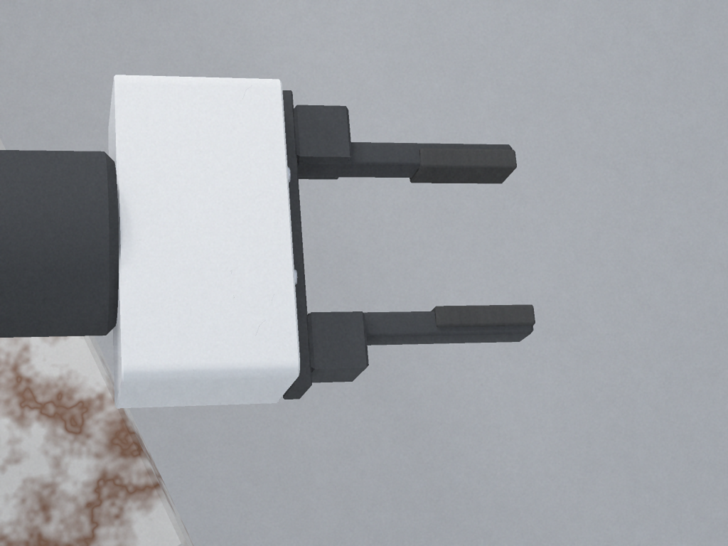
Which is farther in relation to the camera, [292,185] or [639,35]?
[639,35]

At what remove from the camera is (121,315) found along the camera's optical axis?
385mm

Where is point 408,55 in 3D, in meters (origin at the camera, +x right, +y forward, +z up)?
(0.050, 1.455, 0.243)

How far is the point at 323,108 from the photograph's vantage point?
1.421ft

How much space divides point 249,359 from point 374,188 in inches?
40.54

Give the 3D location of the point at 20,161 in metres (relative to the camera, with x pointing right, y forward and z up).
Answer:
(-0.103, 0.392, 0.034)

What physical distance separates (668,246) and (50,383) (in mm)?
954

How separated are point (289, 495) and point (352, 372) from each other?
92.7 centimetres

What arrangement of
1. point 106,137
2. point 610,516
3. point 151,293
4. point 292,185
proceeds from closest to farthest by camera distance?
point 151,293 < point 292,185 < point 610,516 < point 106,137

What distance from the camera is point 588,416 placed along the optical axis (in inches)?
52.70

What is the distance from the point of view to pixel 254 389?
40.7 centimetres

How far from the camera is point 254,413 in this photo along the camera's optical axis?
1.343 m

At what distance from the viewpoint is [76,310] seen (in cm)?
39.1

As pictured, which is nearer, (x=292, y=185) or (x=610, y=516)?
(x=292, y=185)

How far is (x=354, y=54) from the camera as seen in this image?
57.34 inches

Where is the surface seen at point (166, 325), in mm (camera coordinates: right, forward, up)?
(-59, 386, -16)

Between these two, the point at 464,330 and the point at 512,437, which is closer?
the point at 464,330

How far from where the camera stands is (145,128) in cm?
40.3

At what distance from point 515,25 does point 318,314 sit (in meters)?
1.108

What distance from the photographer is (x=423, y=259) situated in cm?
138.8

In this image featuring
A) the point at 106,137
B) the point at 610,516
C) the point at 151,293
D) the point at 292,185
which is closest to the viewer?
the point at 151,293

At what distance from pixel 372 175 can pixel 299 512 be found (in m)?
0.913

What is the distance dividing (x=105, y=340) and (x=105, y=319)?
99.0 cm
